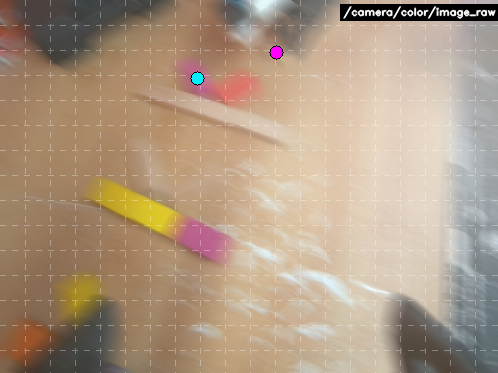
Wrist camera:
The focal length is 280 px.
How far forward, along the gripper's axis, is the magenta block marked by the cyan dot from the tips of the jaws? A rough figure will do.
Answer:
14 inches
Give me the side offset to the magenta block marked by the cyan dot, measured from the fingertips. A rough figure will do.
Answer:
3 inches left
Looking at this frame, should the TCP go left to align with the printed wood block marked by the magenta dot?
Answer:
Nope
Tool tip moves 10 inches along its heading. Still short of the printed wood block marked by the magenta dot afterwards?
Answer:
Yep
